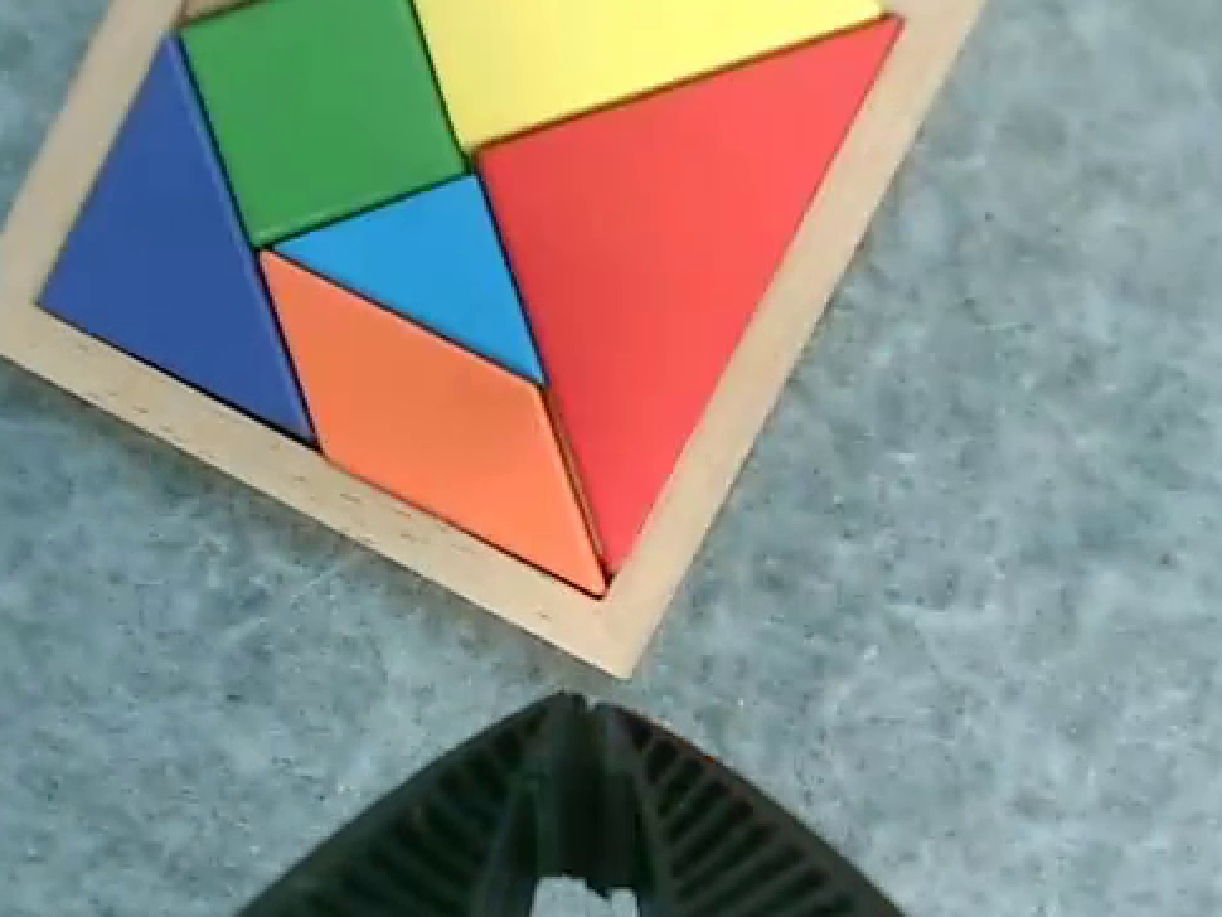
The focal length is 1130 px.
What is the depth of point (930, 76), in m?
0.18
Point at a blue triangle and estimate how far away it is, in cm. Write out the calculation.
Position in the image: (422, 255)
Opposite edges: (407, 316), (475, 180)
Span in pixels = sqrt((475 - 407)**2 + (316 - 180)**2) = 152 px
Actual span ~ 2.3 cm
Distance from the camera = focal length * actual span / span in pixels = 1130 * 2.3 / 152 = 17.1 cm
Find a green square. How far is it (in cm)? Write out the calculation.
Position in the image: (316, 84)
Opposite edges: (214, 137), (429, 65)
Span in pixels = sqrt((429 - 214)**2 + (137 - 65)**2) = 227 px
Actual span ~ 3.5 cm
Distance from the camera = focal length * actual span / span in pixels = 1130 * 3.5 / 227 = 17.4 cm
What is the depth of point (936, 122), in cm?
18.5
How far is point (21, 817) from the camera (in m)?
0.19
